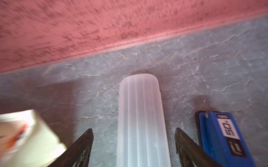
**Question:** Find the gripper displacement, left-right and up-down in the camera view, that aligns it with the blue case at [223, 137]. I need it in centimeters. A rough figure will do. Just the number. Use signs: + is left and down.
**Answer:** (-10, 1)

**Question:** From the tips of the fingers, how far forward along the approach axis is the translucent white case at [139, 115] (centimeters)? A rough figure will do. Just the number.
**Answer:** 5

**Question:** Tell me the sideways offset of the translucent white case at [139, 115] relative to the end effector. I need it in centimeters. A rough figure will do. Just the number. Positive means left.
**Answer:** -1

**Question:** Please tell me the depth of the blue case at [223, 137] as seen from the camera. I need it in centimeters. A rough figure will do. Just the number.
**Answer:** 10

